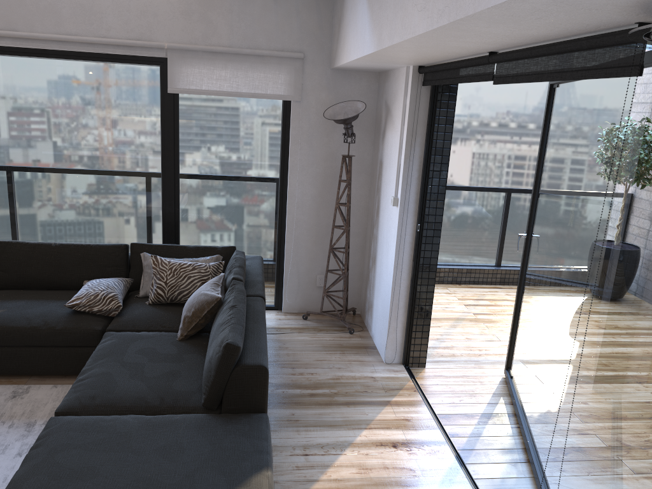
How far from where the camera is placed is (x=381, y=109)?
14.5 feet

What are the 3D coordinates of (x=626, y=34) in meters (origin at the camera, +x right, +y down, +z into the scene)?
(0.84, -0.61, 1.57)

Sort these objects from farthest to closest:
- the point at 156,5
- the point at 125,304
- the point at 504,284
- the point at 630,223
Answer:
the point at 504,284 → the point at 156,5 → the point at 125,304 → the point at 630,223

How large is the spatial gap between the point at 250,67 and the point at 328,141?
0.83 m

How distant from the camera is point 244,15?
14.0ft

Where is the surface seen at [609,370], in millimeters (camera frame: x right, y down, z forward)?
(1047, 432, 2083)

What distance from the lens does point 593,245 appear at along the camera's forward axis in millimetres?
2414

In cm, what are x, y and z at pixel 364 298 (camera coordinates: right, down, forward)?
(33, 39, 484)

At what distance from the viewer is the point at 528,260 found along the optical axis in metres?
3.72

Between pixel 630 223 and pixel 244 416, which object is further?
pixel 244 416

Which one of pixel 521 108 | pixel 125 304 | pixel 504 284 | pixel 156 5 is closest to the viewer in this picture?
pixel 125 304

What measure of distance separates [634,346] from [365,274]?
9.99 feet

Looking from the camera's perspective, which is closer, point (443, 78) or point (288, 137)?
point (443, 78)

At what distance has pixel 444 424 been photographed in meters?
3.40

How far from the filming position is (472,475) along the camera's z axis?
2940 mm

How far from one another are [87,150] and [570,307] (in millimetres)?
3692

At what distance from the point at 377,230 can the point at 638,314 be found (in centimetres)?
264

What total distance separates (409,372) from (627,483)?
2.24 m

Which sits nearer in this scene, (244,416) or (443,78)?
(244,416)

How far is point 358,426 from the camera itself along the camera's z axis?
3252 millimetres

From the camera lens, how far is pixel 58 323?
139 inches

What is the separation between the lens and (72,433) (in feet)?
7.88

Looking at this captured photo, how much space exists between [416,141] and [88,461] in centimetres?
262
